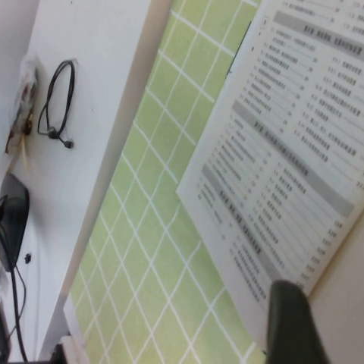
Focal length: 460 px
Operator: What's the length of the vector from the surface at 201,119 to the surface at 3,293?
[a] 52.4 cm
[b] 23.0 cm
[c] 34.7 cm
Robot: [a]
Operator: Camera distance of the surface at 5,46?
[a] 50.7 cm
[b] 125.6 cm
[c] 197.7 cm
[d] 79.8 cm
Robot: [d]
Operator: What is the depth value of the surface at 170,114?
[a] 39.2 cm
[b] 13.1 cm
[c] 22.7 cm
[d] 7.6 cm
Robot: [a]
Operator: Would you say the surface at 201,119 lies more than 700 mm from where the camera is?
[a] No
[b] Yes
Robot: [a]
